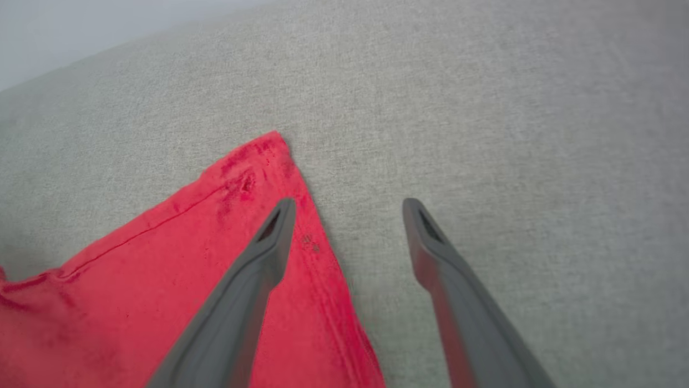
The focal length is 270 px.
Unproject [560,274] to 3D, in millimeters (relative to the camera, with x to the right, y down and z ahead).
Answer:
(108, 40, 132)

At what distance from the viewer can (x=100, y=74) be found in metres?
0.299

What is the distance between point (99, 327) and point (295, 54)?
24.3cm

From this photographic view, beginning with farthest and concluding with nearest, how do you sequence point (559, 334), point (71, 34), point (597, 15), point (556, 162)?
point (71, 34)
point (597, 15)
point (556, 162)
point (559, 334)

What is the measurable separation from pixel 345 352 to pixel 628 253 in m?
0.151

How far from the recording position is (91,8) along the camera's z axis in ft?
1.387

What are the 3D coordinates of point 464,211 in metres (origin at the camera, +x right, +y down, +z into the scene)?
(0.067, 0.010, 0.151)

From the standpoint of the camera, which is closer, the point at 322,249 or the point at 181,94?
the point at 322,249

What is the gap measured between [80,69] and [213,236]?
0.350m

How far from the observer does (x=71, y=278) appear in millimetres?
185

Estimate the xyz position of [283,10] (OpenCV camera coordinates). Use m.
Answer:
(-0.062, -0.186, 0.267)

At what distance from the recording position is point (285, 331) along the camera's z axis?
0.146 metres

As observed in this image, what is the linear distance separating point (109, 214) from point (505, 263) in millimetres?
270

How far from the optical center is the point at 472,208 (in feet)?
0.493

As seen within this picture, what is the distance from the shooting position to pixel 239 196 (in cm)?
17.7

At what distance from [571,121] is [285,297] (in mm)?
198

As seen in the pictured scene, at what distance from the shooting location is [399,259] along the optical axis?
0.148 metres

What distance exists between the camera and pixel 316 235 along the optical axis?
15.9 cm

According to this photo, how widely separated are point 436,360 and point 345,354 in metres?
0.045

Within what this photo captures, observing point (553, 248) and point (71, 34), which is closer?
point (553, 248)

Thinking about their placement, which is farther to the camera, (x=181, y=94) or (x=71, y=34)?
(x=71, y=34)

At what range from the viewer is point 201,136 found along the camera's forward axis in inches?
8.28

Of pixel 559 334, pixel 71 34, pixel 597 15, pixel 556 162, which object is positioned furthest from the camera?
pixel 71 34
